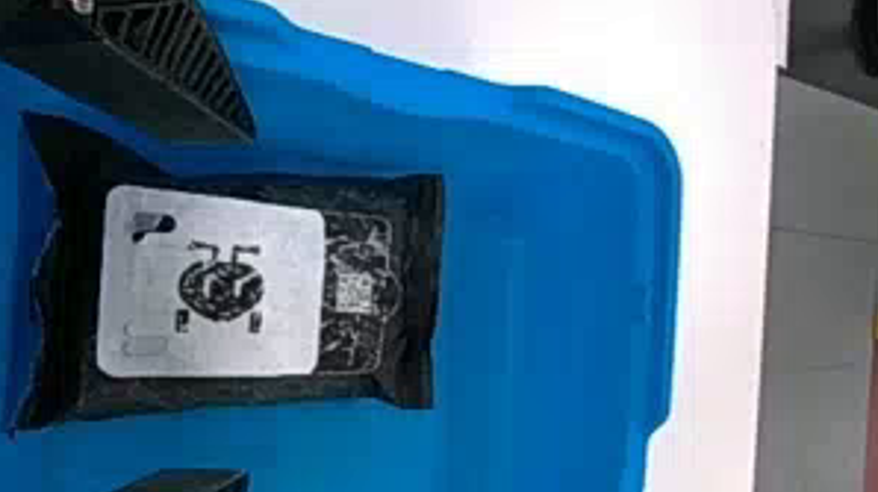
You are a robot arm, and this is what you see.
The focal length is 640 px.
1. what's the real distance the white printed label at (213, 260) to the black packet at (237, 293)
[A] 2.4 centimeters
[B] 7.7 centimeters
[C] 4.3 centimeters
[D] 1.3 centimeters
D
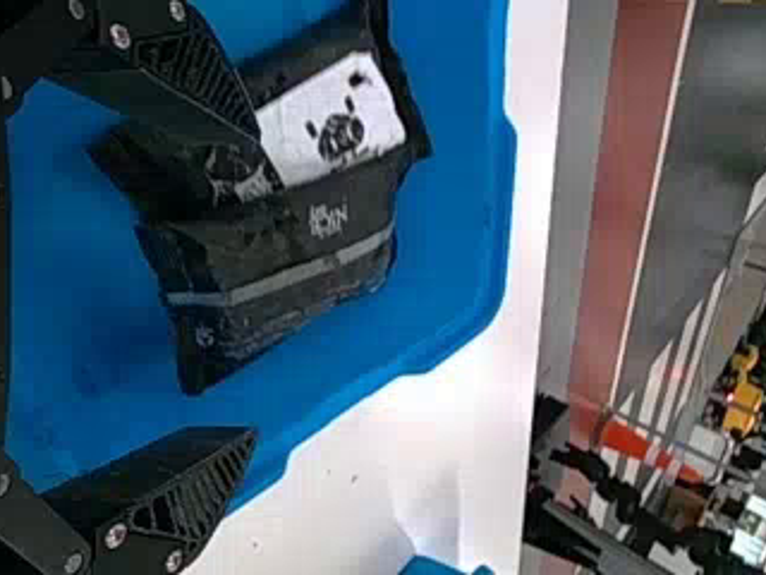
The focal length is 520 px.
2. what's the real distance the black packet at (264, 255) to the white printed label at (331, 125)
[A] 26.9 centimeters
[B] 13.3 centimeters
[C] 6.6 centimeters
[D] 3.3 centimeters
C
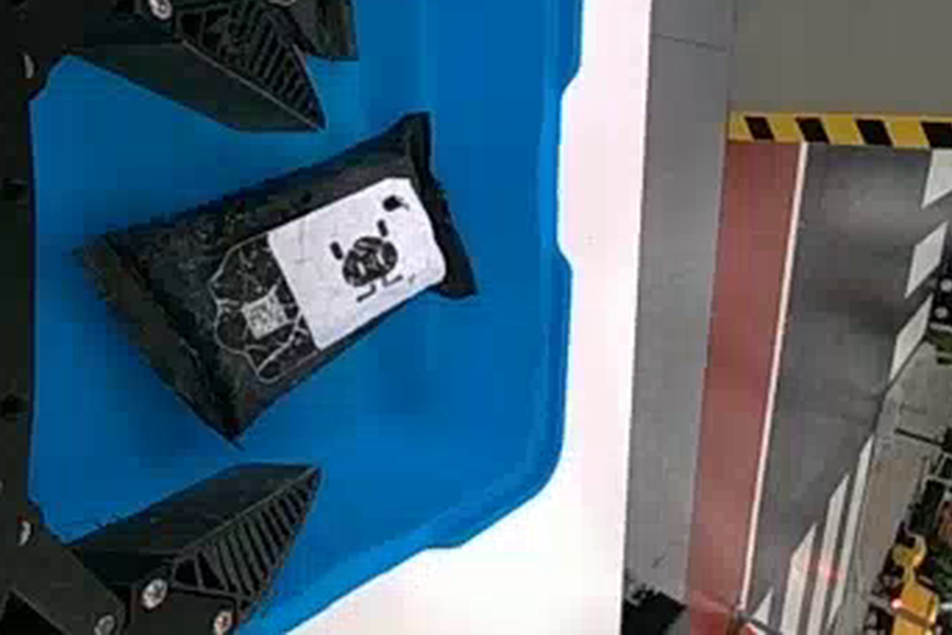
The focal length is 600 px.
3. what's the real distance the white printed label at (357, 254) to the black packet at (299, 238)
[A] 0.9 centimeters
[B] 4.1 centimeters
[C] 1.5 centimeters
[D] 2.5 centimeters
D
